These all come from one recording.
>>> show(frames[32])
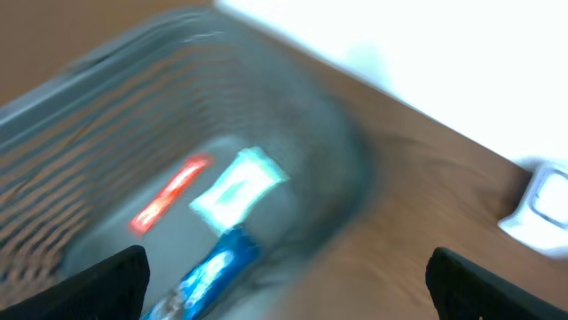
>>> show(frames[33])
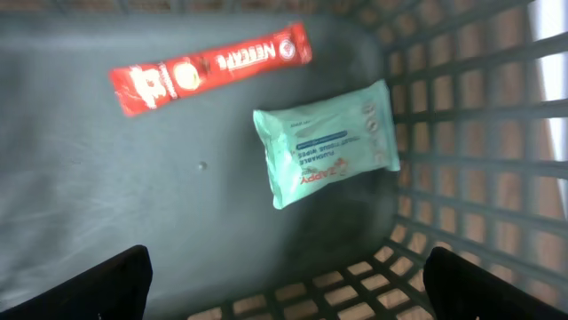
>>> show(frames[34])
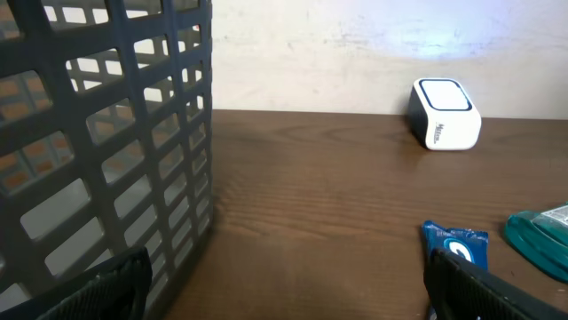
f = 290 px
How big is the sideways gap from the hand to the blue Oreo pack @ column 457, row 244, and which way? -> 166 mm to the right to line up with the blue Oreo pack @ column 457, row 244.
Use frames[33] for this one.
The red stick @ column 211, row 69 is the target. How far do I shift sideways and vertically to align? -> About 58 mm to the left and 36 mm up.
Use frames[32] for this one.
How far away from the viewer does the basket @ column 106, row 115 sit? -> 336 mm, roughly.
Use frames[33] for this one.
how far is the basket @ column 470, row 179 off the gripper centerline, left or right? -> Looks like 143 mm to the right.
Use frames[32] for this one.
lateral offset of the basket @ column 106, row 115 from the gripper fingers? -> 211 mm to the left, roughly.
